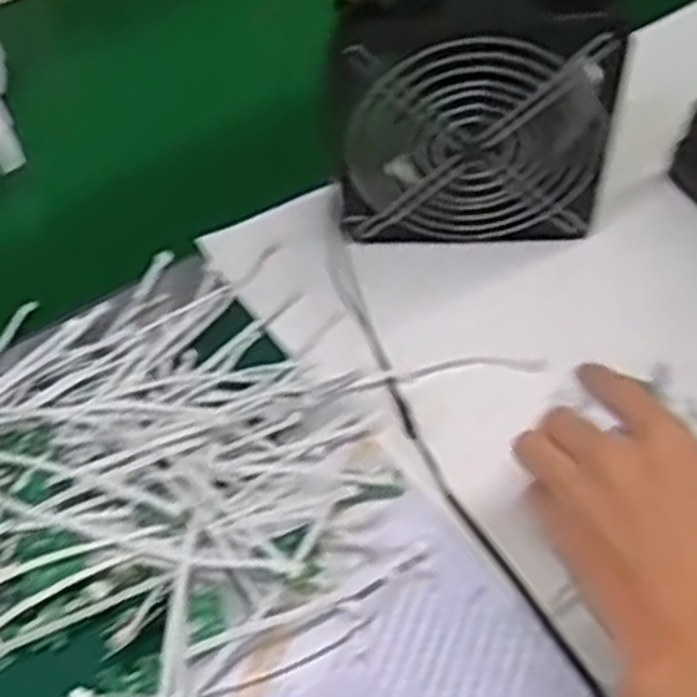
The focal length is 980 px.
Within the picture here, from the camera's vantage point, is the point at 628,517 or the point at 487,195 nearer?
the point at 628,517

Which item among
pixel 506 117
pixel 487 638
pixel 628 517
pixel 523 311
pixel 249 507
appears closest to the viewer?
pixel 628 517

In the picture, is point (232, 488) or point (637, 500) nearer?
point (637, 500)

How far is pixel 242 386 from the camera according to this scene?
0.54 metres

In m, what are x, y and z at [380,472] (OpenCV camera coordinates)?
(0.016, 0.063, 0.495)

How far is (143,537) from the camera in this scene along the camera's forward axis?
44.9 centimetres

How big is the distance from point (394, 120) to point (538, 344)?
0.19 m

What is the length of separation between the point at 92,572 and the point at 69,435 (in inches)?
2.99

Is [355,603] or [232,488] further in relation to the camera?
[232,488]

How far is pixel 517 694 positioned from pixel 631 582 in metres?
0.08

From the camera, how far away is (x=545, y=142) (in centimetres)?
55.1

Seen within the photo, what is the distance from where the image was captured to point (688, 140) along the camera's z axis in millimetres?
609

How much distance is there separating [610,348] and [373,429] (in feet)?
0.63

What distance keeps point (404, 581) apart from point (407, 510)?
0.04 meters

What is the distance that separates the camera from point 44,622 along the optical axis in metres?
0.44

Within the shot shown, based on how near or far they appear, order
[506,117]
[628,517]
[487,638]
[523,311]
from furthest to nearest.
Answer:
1. [523,311]
2. [506,117]
3. [487,638]
4. [628,517]

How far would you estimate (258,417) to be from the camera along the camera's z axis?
49.0cm

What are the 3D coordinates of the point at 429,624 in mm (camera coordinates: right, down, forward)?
(37, 125, 441)

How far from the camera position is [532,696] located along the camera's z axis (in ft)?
1.35

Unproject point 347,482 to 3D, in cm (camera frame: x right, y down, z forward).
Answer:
(-0.1, 6.6, 48.0)

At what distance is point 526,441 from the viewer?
435mm

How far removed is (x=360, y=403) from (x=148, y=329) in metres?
0.14

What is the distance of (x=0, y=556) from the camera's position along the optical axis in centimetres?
45.3
